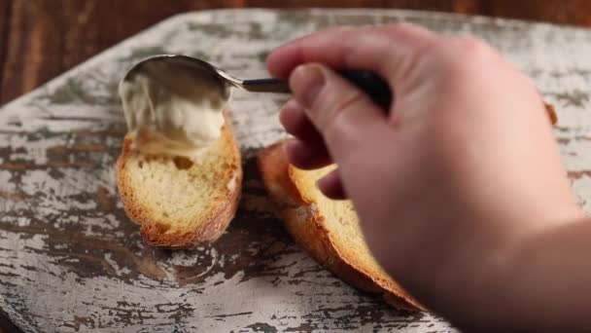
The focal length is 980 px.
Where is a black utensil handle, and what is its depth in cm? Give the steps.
Location: (352, 75)
Endpoints: (243, 83), (389, 87)
Apparent size = √((389 - 243)² + (87 - 83)²) = 146 px
Physical size ≈ 4.1 cm
Depth = focal length · physical size / apparent size = 980 · 4.1 / 146 = 27.5 cm
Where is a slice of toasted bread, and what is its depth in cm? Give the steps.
Location: (327, 228)
Endpoints: (260, 154), (406, 310)
Apparent size = √((406 - 260)² + (310 - 154)²) = 214 px
Physical size ≈ 7.8 cm
Depth = focal length · physical size / apparent size = 980 · 7.8 / 214 = 35.7 cm
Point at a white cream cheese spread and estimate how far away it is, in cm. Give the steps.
Location: (173, 109)
Endpoints: (120, 94), (223, 122)
Apparent size = √((223 - 120)² + (122 - 94)²) = 107 px
Physical size ≈ 3.8 cm
Depth = focal length · physical size / apparent size = 980 · 3.8 / 107 = 34.8 cm
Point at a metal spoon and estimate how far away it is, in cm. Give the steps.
Location: (265, 84)
Endpoints: (133, 66), (390, 92)
Apparent size = √((390 - 133)² + (92 - 66)²) = 258 px
Physical size ≈ 8.3 cm
Depth = focal length · physical size / apparent size = 980 · 8.3 / 258 = 31.5 cm
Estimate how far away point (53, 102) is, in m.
0.400
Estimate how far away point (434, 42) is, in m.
0.263
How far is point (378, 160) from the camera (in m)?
0.260
